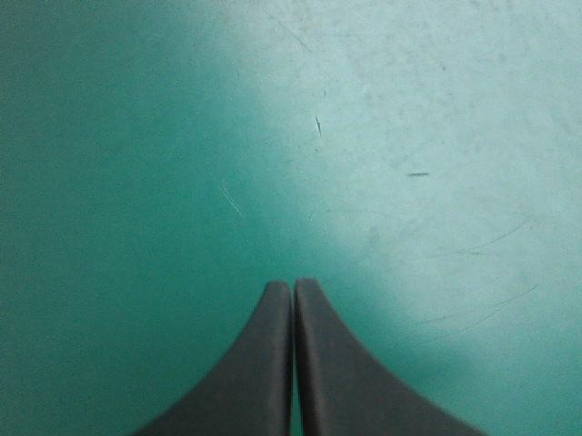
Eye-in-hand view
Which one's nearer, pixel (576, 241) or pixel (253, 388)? pixel (253, 388)
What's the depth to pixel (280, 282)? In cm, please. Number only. 11.5
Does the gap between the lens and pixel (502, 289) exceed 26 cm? No
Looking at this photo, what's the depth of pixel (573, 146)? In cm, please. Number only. 18.2
